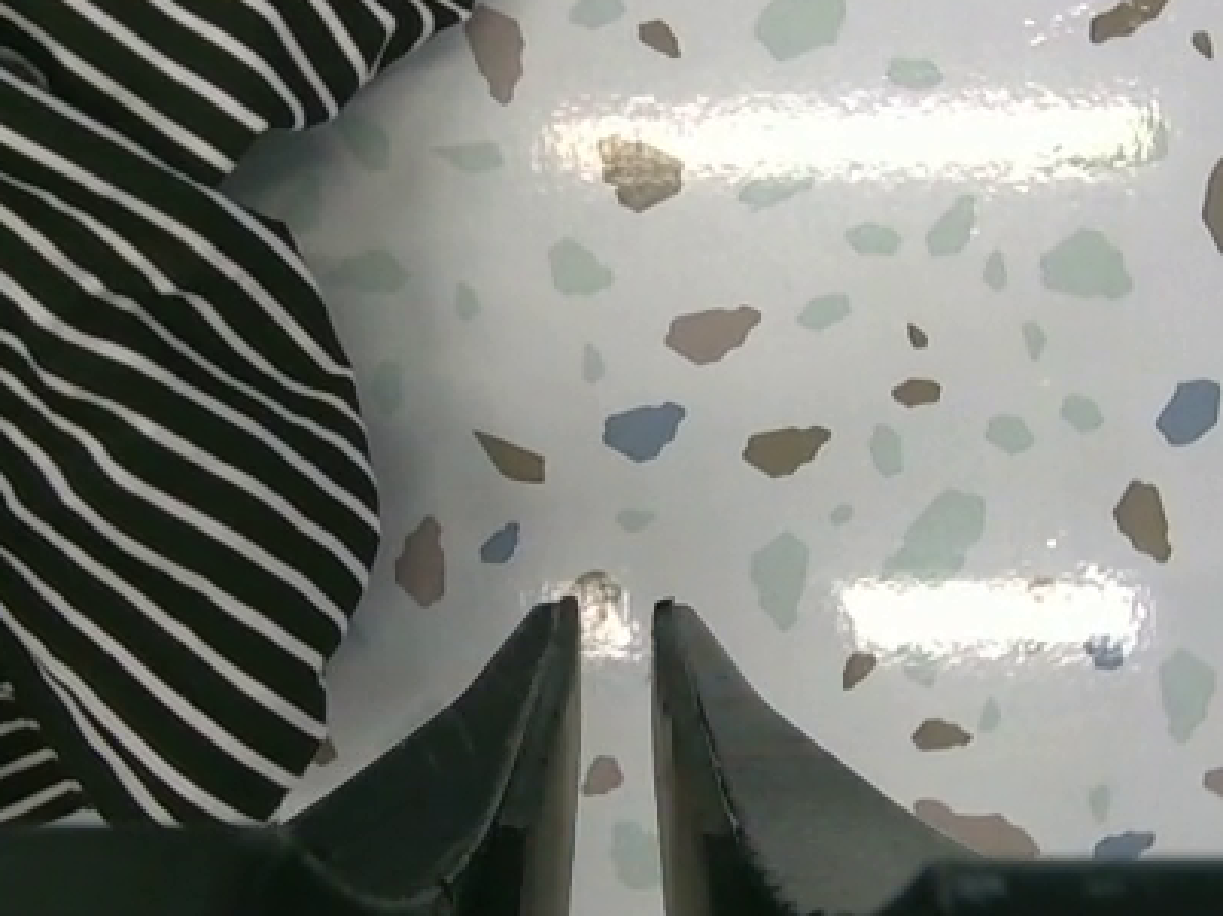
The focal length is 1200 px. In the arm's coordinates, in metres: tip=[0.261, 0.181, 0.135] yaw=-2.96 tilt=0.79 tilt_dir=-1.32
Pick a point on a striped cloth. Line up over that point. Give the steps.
Striped cloth: at (1, 458)
Where the gripper would land: (658, 519)
Offset right in the picture ≈ -0.121 m
Offset up in the picture ≈ 0.017 m
Picture right, in the arm's axes = (cos(yaw), sin(yaw)) = (cos(-2.96), sin(-2.96)) = (-0.984, -0.181)
Picture up, in the arm's axes = (-sin(yaw), cos(yaw)) = (0.181, -0.984)
Move = offset right × picture right + offset up × picture up = -0.121 × (-0.984, -0.181) + 0.017 × (0.181, -0.984) = (0.122, 0.005) m
New position = tip + move = (0.261, 0.181) + (0.122, 0.005) = (0.383, 0.186) m
Distance to move = √(0.122² + 0.005²) = 0.122 m
Already lined up (within 0.02 m)? 0.122 ≥ 0.02, so no
